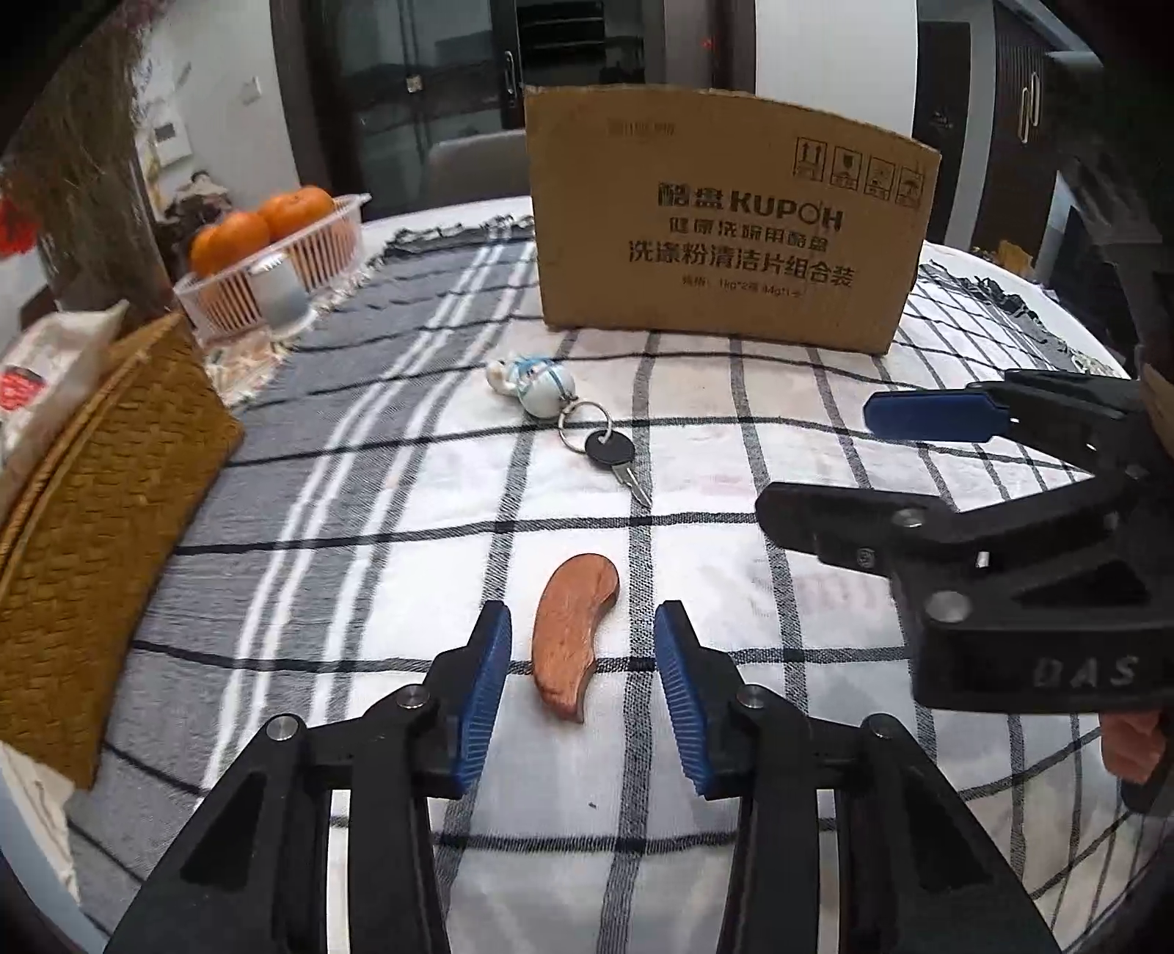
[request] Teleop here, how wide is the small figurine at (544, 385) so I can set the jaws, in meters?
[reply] 0.023 m
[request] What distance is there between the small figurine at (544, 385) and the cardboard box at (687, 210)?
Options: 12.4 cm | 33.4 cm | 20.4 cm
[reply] 12.4 cm
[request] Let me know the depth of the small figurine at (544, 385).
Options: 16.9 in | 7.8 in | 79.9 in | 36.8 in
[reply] 7.8 in
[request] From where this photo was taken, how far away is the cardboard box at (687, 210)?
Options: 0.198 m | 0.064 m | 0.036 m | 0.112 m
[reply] 0.198 m
